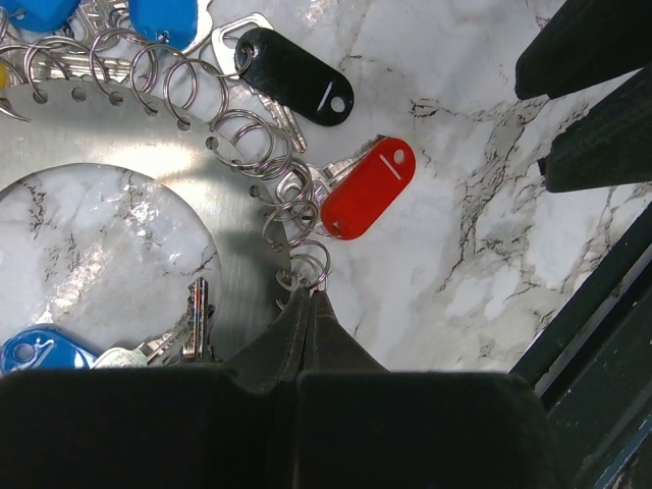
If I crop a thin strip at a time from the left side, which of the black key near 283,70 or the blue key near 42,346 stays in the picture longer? the black key
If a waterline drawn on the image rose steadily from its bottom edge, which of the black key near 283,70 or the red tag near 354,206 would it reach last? the black key
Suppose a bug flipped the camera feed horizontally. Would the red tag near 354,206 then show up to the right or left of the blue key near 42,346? left
